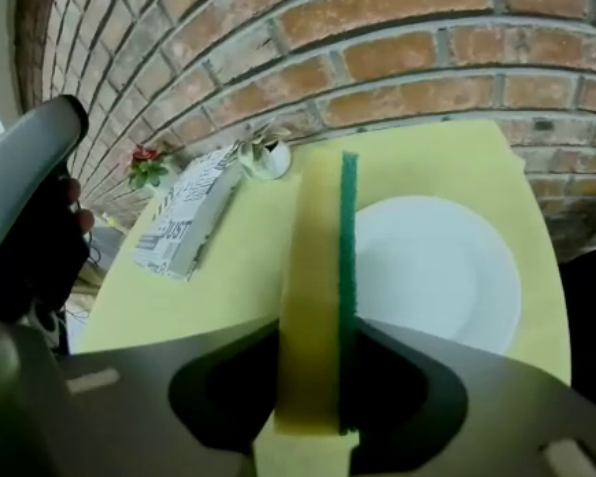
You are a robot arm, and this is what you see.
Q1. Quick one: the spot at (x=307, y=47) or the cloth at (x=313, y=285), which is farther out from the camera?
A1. spot at (x=307, y=47)

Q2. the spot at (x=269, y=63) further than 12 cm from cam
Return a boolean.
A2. true

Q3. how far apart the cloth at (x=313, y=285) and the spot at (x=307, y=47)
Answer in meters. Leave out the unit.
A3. 0.260

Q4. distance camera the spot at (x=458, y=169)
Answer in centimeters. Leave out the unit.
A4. 16.7

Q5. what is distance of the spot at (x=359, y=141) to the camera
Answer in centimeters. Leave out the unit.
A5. 26.0

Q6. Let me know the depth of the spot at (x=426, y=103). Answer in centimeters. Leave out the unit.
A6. 19.6

